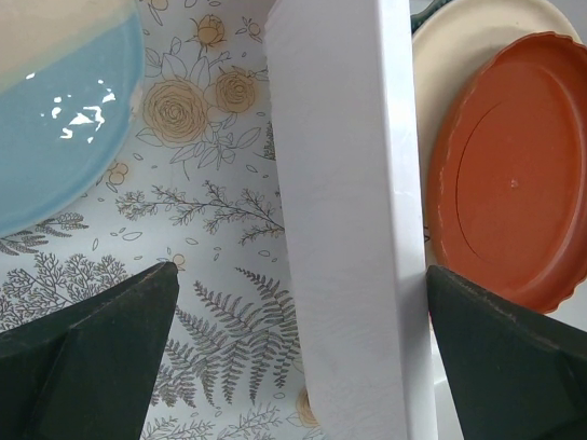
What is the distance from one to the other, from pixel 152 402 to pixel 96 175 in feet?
0.490

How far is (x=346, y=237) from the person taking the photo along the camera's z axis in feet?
0.567

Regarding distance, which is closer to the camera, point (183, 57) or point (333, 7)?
point (333, 7)

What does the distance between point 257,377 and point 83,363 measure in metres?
0.232

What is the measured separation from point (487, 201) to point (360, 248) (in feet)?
0.442

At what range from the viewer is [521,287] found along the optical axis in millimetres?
281

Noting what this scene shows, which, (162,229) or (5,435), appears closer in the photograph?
(5,435)

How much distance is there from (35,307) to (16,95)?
0.117 meters

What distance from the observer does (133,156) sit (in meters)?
0.255

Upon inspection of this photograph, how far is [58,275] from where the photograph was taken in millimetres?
245

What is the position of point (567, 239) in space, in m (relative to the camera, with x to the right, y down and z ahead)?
(0.195, 0.014, 0.293)

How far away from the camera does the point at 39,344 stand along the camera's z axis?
78mm

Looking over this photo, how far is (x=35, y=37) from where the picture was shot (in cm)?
22.9

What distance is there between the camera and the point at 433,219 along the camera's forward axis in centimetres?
22.8

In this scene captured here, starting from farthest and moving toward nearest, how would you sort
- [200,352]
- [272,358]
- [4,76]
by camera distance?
[272,358]
[200,352]
[4,76]

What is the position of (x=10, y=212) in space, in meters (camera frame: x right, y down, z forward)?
(-0.151, -0.004, 0.227)

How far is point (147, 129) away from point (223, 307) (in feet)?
0.411

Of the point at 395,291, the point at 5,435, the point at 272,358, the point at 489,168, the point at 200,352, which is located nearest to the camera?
the point at 5,435

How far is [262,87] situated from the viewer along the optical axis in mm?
285

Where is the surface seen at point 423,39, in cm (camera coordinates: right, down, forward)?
(6.6, -9.2, 21.3)

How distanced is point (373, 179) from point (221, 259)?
166 mm

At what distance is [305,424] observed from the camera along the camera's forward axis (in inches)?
12.83

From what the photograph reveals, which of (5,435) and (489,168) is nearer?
(5,435)
